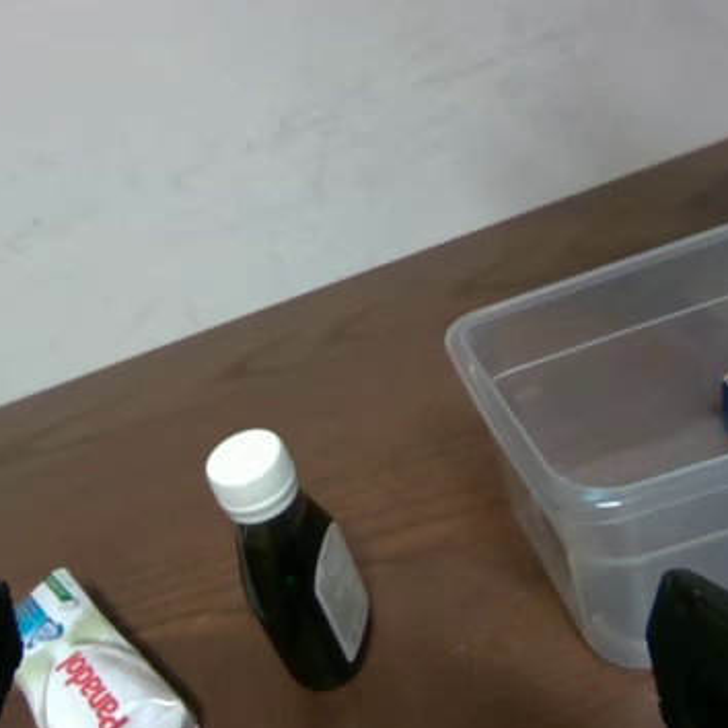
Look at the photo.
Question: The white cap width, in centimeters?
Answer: 2.9 cm

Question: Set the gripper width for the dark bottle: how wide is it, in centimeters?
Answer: 4.4 cm

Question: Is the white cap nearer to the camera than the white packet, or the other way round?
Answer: the white cap

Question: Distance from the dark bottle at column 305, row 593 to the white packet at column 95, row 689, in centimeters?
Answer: 10.3 cm

